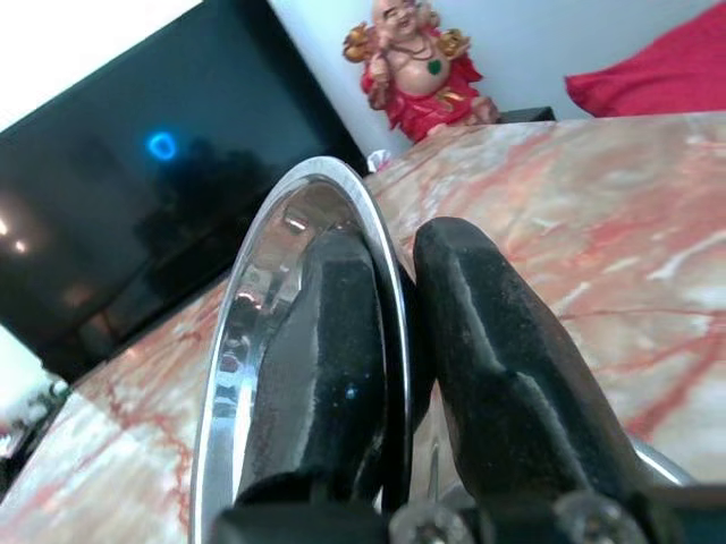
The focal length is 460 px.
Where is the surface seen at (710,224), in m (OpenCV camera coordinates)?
(0.232, -0.029, 0.296)

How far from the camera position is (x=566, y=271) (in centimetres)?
33.9

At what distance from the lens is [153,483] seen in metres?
0.423

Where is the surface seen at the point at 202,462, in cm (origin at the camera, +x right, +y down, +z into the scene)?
(-6.6, 8.2, 19.0)

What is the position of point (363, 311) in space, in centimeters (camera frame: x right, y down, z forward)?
(0.0, 0.6, 6.6)

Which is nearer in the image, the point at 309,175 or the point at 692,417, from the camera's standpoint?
the point at 309,175

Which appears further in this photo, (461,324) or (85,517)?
(85,517)

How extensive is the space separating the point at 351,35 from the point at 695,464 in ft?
4.263

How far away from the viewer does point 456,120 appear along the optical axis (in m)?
1.315

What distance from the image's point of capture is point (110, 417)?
63.9 cm

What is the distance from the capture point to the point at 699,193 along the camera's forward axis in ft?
1.077

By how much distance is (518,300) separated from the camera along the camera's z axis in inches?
2.62

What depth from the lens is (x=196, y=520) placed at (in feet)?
0.586

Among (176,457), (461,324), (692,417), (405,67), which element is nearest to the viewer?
(461,324)

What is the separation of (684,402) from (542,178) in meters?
0.321

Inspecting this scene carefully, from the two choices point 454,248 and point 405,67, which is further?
point 405,67

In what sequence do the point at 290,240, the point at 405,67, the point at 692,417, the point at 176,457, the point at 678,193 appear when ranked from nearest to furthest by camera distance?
the point at 290,240, the point at 692,417, the point at 678,193, the point at 176,457, the point at 405,67

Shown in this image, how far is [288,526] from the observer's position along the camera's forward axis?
0.172 ft

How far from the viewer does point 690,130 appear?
1.321 ft

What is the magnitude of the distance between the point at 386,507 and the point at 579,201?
0.407m

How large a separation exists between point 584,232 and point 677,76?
24.19 inches

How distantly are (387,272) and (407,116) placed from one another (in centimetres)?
134.2

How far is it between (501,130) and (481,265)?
721mm
